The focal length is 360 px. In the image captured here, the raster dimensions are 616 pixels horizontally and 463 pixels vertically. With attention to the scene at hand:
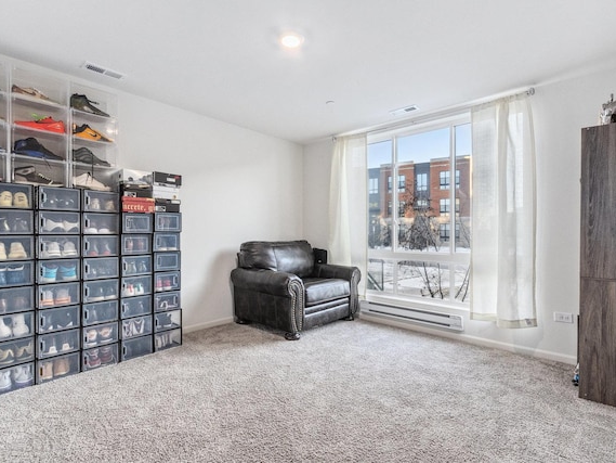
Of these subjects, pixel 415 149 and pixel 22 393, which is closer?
pixel 22 393

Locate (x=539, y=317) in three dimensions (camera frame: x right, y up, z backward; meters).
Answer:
(2.07, -0.76, -3.19)

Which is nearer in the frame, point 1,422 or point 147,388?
point 1,422

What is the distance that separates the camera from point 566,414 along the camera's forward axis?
86.1 inches

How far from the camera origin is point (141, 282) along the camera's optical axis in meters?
3.21

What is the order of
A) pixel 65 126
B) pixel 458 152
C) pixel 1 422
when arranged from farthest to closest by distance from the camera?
1. pixel 458 152
2. pixel 65 126
3. pixel 1 422

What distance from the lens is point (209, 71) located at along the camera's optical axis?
2955 mm

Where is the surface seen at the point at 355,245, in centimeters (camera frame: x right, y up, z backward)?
(62, -18, -465)

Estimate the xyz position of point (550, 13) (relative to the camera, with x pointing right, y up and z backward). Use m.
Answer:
(1.46, 1.31, -2.15)

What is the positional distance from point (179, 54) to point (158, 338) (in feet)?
8.00

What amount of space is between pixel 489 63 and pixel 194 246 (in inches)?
130

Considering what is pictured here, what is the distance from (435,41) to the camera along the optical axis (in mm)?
2475

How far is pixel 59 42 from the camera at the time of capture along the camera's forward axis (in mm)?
2529

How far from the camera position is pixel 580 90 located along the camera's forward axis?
9.81ft

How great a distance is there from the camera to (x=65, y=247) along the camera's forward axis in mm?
2775

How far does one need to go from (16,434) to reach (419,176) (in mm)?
4089

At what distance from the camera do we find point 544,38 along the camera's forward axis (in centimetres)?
243

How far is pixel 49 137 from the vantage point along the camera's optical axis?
9.63 ft

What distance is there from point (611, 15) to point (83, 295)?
4119mm

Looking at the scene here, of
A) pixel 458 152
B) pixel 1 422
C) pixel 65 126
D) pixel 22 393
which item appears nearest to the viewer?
pixel 1 422

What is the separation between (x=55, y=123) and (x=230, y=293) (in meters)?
2.46

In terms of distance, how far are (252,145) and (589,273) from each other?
3.74m

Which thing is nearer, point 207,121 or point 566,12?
point 566,12
